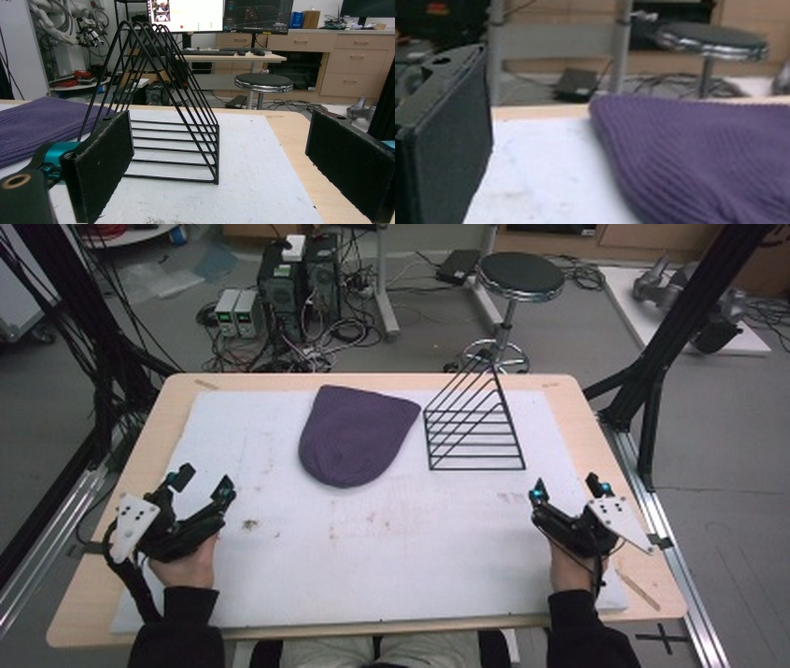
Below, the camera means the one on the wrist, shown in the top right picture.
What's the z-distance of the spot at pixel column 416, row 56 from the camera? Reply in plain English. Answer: Looks like 1.67 m.
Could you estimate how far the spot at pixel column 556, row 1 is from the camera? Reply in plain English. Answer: About 2.50 m.
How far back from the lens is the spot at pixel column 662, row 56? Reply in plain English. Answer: It's roughly 2.97 m from the lens.
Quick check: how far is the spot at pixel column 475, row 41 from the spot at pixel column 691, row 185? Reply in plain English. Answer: About 2.62 m, straight-line.
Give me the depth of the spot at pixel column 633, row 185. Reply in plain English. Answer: The depth is 0.33 m.
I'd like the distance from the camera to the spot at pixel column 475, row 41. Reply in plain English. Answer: I'd say 2.79 m.
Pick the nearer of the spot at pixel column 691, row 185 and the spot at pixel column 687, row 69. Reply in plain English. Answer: The nearer one is the spot at pixel column 691, row 185.
